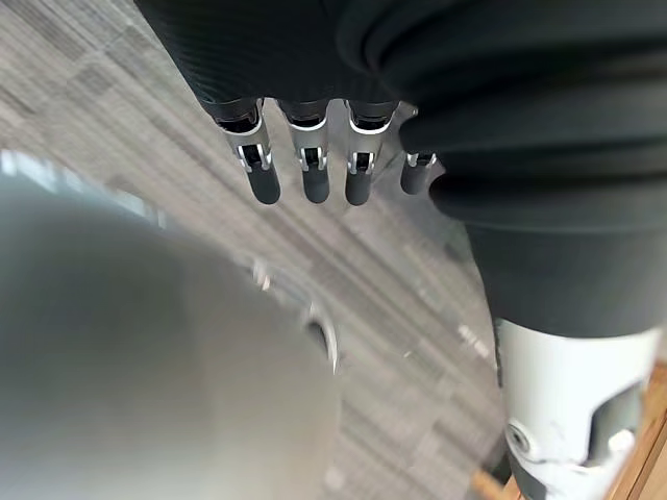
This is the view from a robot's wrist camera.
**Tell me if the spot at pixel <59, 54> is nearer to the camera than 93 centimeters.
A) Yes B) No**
A)

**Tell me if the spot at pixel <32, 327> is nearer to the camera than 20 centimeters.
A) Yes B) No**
A)

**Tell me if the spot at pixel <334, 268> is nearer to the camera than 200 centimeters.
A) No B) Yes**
B)

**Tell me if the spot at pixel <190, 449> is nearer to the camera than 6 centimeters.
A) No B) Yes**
A)

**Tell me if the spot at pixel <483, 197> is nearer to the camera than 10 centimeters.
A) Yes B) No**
A)

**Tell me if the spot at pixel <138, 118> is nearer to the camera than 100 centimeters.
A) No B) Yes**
B)

